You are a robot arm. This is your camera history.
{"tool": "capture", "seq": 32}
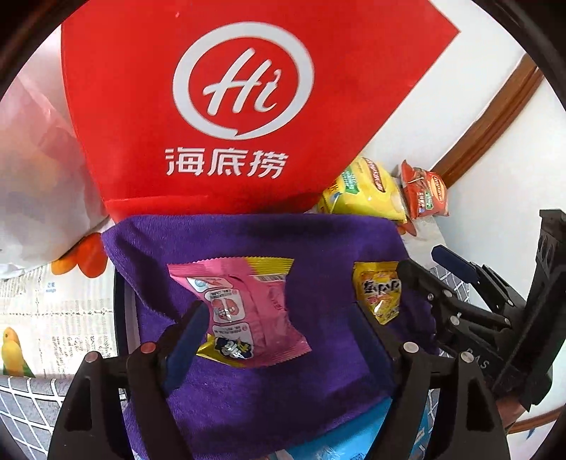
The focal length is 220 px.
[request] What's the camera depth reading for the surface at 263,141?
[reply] 14.4 centimetres
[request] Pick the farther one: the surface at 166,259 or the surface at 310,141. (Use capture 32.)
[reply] the surface at 166,259
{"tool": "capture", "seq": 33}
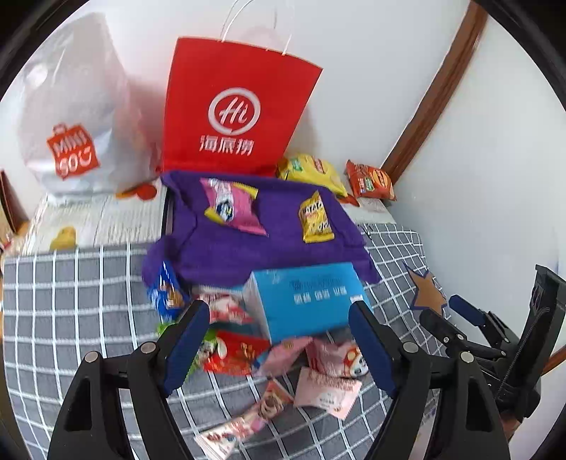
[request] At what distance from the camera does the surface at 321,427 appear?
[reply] 19.2 centimetres
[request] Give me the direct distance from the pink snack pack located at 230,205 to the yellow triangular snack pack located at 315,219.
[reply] 15.2 centimetres
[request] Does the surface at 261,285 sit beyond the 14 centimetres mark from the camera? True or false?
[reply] true
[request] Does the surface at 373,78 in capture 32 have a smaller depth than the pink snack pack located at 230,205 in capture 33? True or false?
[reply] true
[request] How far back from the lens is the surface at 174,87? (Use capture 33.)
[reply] 22.8 centimetres
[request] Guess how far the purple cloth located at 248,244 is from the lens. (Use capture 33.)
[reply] 33.5 centimetres
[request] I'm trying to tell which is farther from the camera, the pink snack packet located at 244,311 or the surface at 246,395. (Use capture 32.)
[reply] the surface at 246,395
